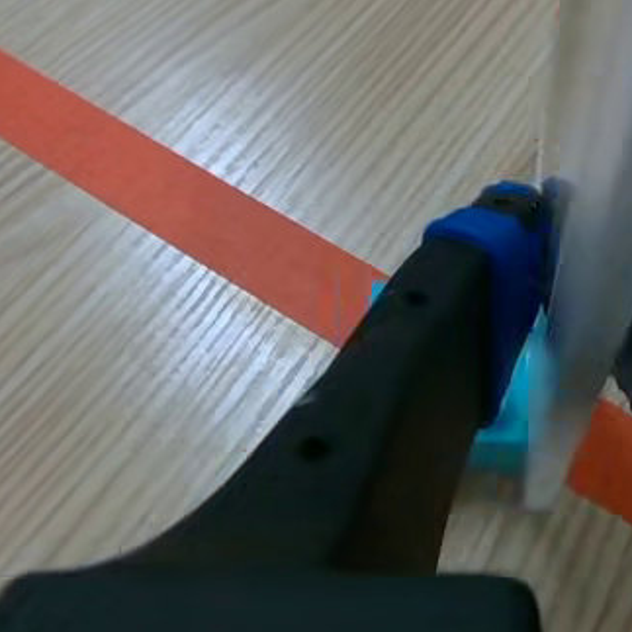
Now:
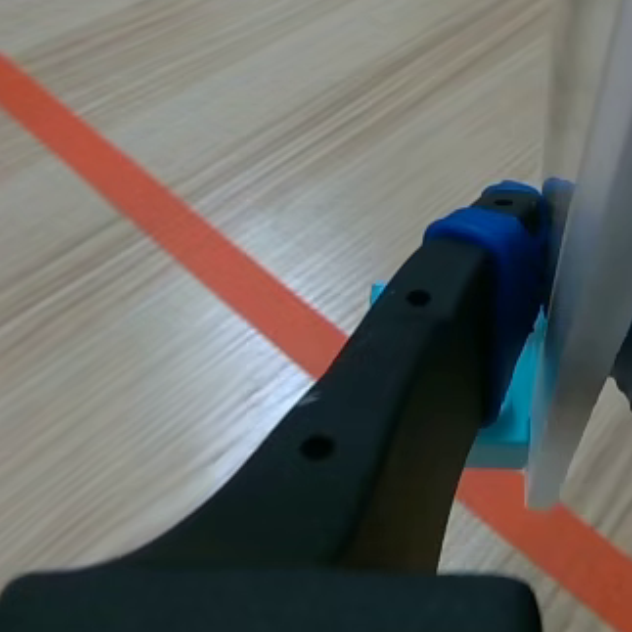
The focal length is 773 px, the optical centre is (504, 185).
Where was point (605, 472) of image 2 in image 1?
hidden
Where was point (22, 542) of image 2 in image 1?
out of view
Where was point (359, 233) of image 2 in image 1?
out of view
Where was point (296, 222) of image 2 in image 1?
out of view
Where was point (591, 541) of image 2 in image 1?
hidden
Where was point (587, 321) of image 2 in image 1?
on the gripper
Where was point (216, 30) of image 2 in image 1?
out of view
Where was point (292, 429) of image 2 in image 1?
on the gripper
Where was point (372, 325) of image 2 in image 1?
on the gripper
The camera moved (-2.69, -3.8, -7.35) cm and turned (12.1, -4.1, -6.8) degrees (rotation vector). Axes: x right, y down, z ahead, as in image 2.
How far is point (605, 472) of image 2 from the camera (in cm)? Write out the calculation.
Same point in image 1: hidden, so can't triangulate
Depth ≈ 24.5 cm
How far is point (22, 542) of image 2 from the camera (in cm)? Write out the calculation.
Same point in image 1: out of view, so can't triangulate
Depth ≈ 21.5 cm
